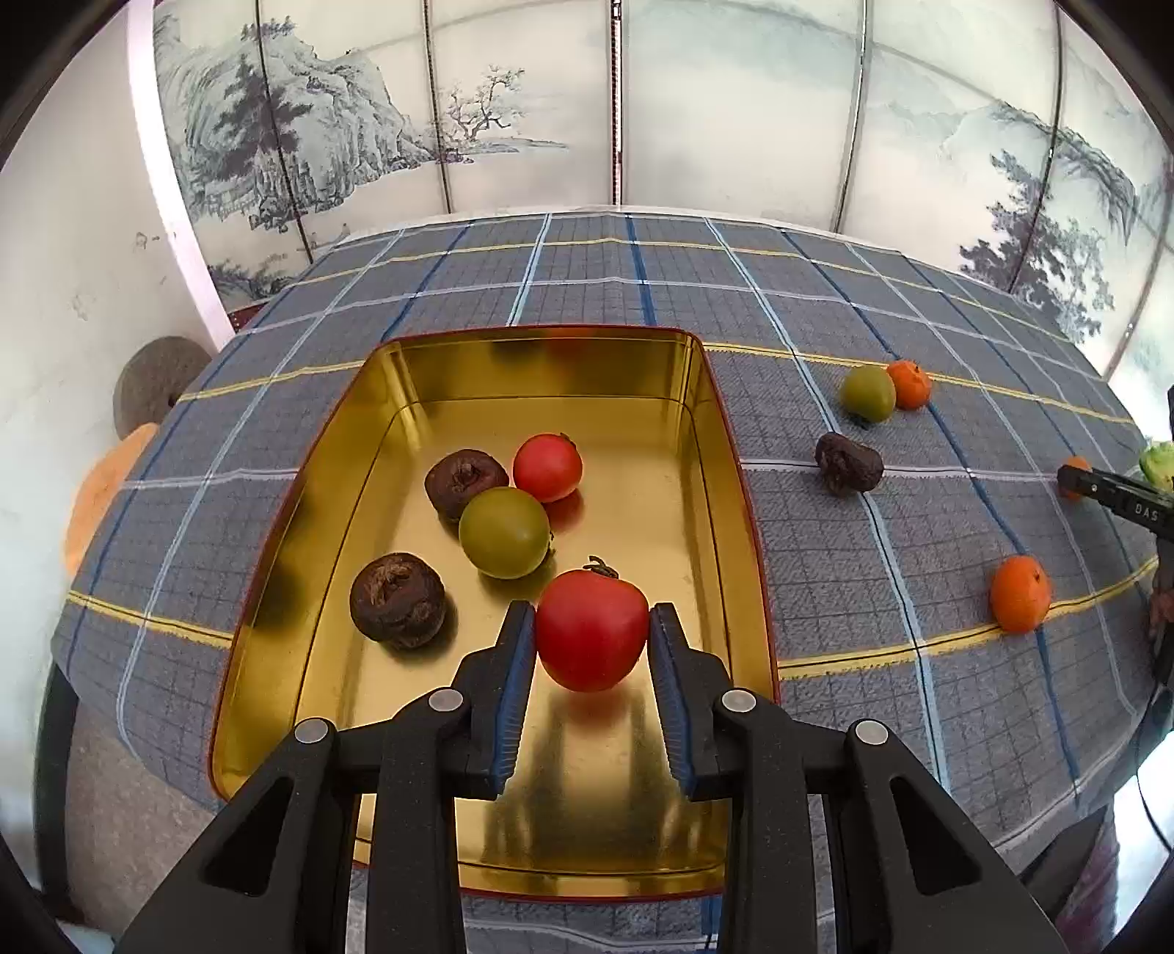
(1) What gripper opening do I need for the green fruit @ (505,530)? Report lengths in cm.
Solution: 3.5
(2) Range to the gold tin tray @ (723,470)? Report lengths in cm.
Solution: 17.7
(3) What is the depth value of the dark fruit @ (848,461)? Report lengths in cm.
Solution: 19.4
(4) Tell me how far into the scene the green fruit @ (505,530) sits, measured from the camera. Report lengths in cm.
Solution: 16.7
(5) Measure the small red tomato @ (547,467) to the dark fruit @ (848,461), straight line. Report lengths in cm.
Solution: 14.4
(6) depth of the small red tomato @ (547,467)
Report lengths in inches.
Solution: 7.6
